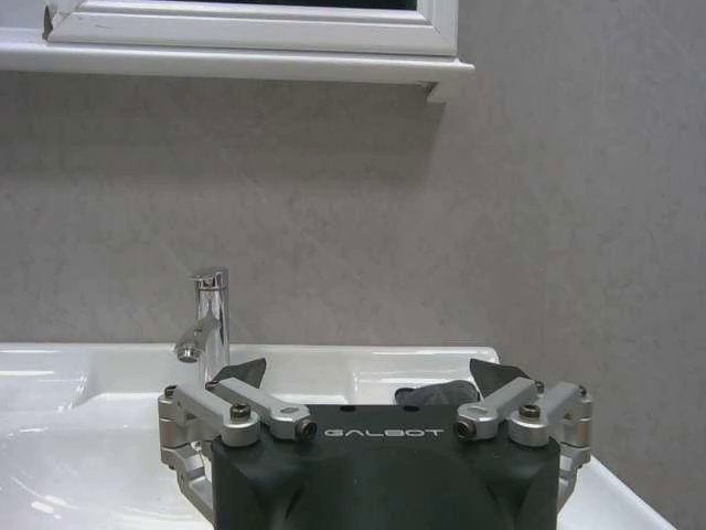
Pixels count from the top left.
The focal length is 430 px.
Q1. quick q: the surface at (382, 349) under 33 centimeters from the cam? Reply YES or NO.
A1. NO

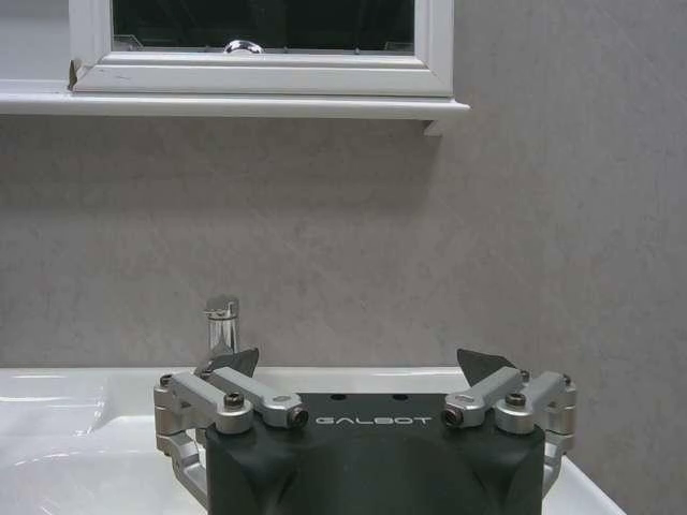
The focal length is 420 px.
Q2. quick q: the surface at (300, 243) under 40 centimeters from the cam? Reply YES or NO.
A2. NO

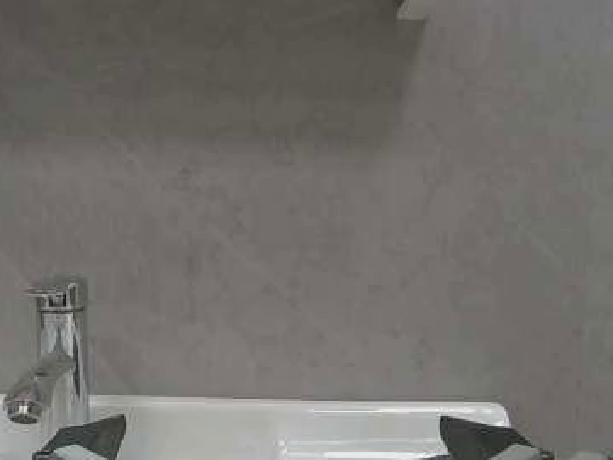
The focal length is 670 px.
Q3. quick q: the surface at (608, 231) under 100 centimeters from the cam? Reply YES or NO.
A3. YES

